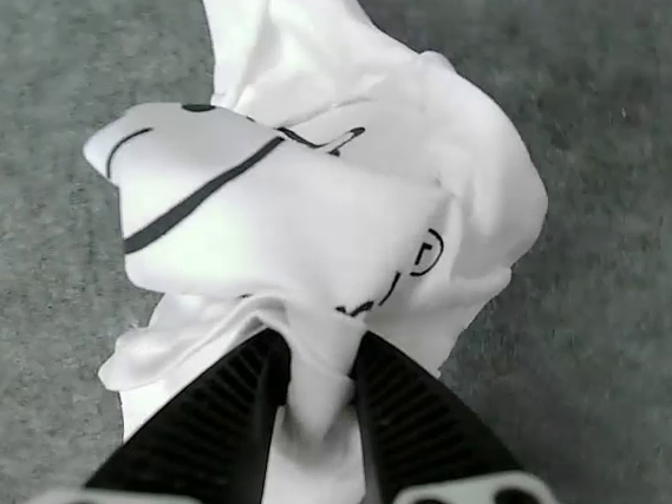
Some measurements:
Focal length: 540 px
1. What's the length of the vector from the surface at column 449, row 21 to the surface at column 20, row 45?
Just about 20.0 cm.
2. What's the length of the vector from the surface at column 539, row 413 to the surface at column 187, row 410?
Just about 21.2 cm.
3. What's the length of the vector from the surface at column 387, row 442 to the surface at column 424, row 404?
Just about 1.1 cm.
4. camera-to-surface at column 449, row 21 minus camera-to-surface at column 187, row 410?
By about 14.8 cm.
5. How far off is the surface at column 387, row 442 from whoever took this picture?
9.1 cm, roughly.
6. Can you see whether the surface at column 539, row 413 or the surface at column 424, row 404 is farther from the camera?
My answer is the surface at column 539, row 413.
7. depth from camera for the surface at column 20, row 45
Around 25.3 cm.
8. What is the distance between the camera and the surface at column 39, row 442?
That's 27.0 cm.
